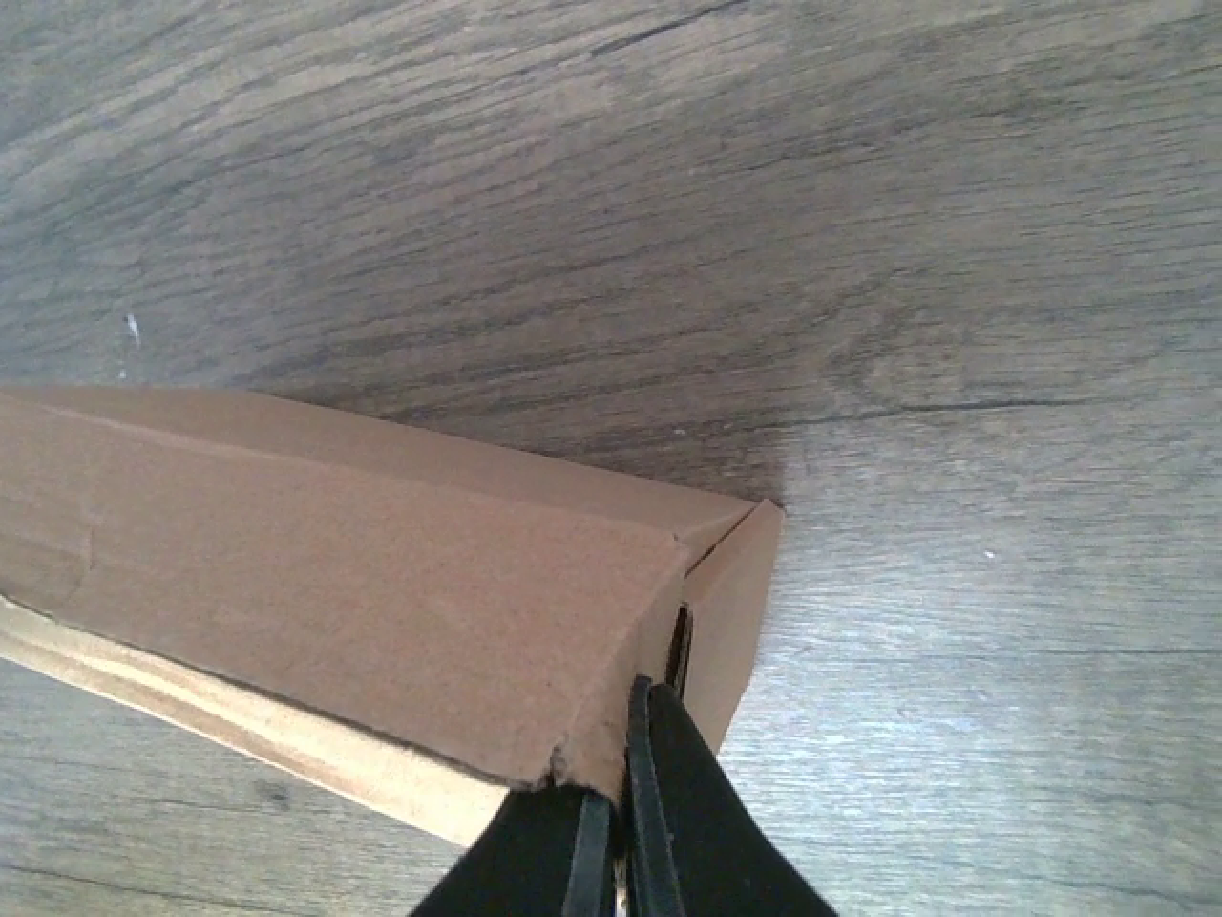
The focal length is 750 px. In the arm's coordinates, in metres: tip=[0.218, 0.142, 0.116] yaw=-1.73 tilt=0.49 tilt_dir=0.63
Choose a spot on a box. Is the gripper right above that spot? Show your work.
Box: at (409, 616)
Spot straight below the gripper: (757, 558)
Error right in the picture ≈ -0.017 m
Error up in the picture ≈ 0.019 m, after correcting for the viewing angle (in raw pixels, the point is below the landing spot)
Picture right, in the arm's axes = (cos(yaw), sin(yaw)) = (cos(-1.73), sin(-1.73)) = (-0.159, -0.987)
Picture up, in the arm's axes = (-sin(yaw), cos(yaw)) = (0.987, -0.159)
Move = error right · picture right + error up · picture up = -0.017 · (-0.159, -0.987) + 0.019 · (0.987, -0.159) = (0.021, 0.014) m
Goal = tip + move = (0.218, 0.142) + (0.021, 0.014) = (0.239, 0.156) m
Distance to move = √(0.021² + 0.014²) = 0.025 m
Lined up (within 0.02 m)? 0.025 ≥ 0.02, so no
